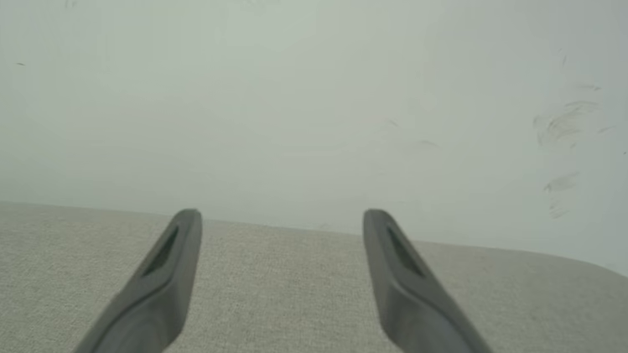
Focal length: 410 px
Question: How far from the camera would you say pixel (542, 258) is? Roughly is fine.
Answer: 487 mm

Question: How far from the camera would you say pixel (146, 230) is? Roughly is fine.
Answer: 453 mm

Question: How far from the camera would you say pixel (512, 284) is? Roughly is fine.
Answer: 408 mm

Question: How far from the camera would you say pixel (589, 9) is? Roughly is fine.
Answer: 564 mm

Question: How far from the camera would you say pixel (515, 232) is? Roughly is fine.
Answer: 671 mm

